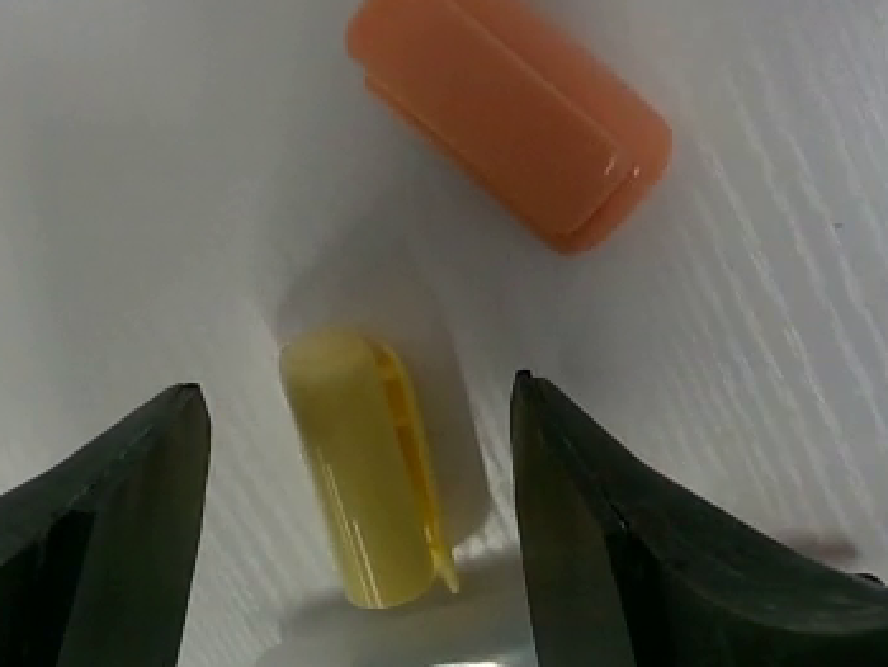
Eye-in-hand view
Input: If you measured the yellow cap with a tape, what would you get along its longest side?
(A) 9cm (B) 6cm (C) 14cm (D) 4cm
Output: (D) 4cm
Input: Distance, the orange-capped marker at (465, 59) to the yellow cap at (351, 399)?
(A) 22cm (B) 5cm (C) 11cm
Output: (B) 5cm
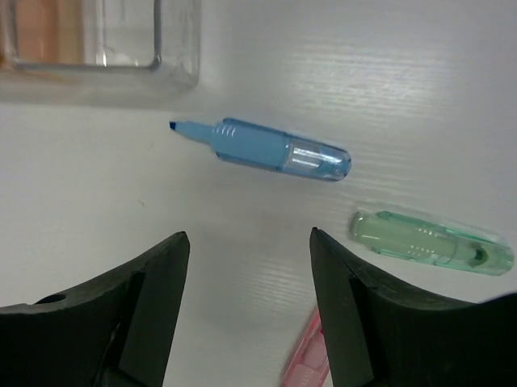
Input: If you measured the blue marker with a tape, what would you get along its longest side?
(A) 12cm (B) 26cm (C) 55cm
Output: (A) 12cm
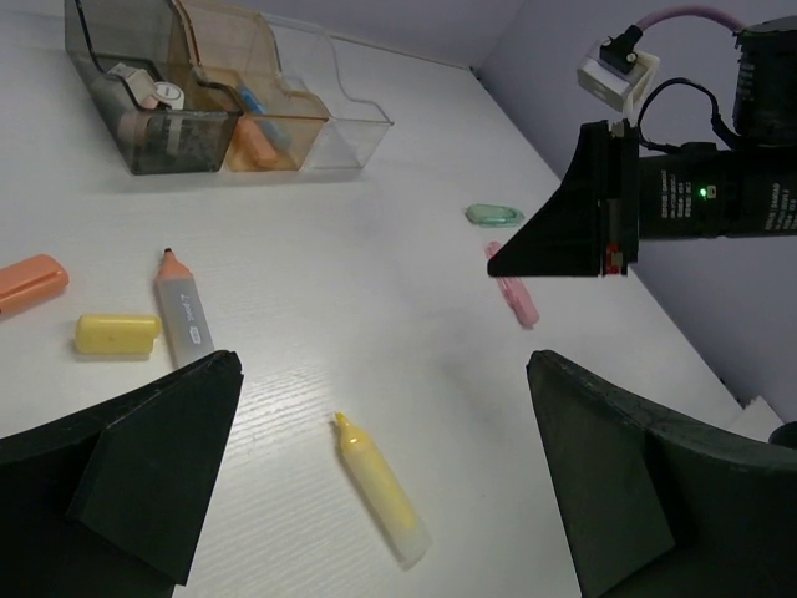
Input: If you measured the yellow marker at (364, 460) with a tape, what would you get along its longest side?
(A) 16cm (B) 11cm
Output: (B) 11cm
